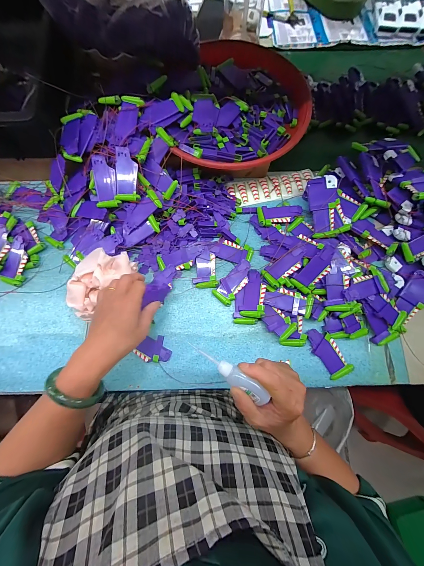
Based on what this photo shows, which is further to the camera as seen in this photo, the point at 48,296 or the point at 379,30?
the point at 379,30

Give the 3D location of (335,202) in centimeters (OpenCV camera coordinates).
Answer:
(23.8, -15.6, 42.4)

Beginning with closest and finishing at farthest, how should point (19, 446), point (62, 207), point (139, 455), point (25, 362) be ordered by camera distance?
point (139, 455), point (19, 446), point (25, 362), point (62, 207)

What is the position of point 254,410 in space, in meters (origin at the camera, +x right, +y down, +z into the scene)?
(0.048, 0.145, 0.248)

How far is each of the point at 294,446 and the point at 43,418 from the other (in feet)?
1.086

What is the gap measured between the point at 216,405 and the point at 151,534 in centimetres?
22.1

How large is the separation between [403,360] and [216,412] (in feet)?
1.122

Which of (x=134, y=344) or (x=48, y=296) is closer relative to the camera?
(x=134, y=344)

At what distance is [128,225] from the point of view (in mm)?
418

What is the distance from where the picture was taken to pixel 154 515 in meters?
0.172

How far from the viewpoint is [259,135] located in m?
0.408

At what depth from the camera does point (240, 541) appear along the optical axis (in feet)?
0.572

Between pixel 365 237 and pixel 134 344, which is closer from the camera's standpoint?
pixel 134 344

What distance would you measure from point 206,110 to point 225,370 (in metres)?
0.441

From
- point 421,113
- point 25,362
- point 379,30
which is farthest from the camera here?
point 379,30

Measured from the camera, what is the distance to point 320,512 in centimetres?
21.2

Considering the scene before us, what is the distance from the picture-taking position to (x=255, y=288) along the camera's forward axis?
0.407 m

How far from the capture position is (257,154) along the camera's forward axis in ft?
1.327

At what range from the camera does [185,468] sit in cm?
20.4

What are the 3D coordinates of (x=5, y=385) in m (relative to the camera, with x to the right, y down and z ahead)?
(-0.361, 0.179, 0.383)

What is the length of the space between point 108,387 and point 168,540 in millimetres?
265

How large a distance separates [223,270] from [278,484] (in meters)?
0.316

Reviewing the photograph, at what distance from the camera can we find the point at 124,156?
387 mm
